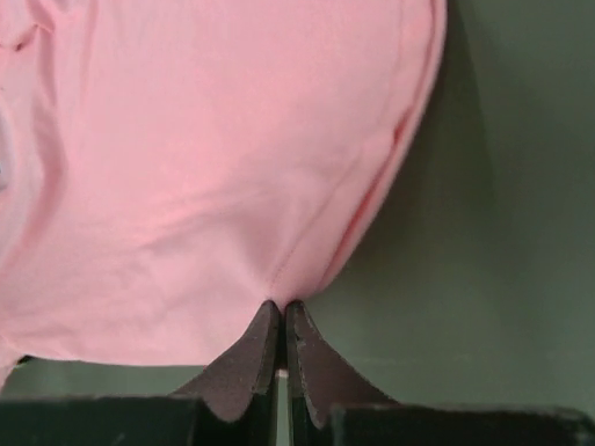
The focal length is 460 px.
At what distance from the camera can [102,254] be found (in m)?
0.385

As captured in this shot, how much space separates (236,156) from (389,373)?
0.164 m

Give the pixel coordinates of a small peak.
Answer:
(278, 305)

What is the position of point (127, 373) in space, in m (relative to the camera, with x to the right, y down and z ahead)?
(-0.154, 0.136, 0.401)

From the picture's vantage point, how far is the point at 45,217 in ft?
1.458

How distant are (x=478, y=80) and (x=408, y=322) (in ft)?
0.408

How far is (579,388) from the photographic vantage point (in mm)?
192

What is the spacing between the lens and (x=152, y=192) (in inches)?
13.87

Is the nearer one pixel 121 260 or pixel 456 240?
pixel 456 240

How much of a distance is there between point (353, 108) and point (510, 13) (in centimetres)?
8.3

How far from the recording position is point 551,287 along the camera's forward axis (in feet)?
0.649

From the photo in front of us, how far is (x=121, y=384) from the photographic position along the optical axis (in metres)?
0.404

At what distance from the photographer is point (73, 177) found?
1.412 ft

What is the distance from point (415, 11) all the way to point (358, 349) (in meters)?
0.180

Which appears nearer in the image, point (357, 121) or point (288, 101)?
point (357, 121)

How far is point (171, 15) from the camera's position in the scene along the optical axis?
34.6cm

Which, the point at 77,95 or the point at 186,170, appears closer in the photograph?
the point at 186,170

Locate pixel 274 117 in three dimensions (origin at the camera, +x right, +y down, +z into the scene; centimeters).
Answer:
(-1.4, -6.4, 28.0)
